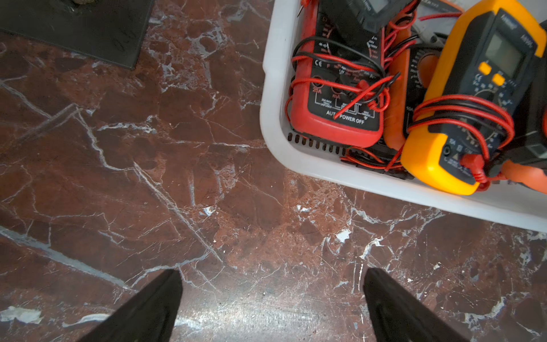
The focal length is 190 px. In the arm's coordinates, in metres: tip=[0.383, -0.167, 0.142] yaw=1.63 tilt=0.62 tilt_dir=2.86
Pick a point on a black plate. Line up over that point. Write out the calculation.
Black plate: at (74, 27)
Spot straight below the gripper: (246, 228)
Offset right in the image: about -0.180 m
Offset up in the image: about 0.201 m
Image right, in the arm's axes = (cos(yaw), sin(yaw)) = (cos(1.63), sin(1.63)) = (-0.059, 0.998)
Image up, in the arm's axes = (-sin(yaw), cos(yaw)) = (-0.998, -0.059)
Move = offset right * image right + offset up * image up = -0.180 * (-0.059, 0.998) + 0.201 * (-0.998, -0.059) = (-0.190, -0.191) m
Target = tip + move = (0.383, -0.167) + (-0.190, -0.191) = (0.193, -0.358) m
Distance to move = sqrt((-0.190)^2 + (-0.191)^2) = 0.269 m
Lined up to begin with (within 0.02 m)? 0.269 >= 0.02, so no
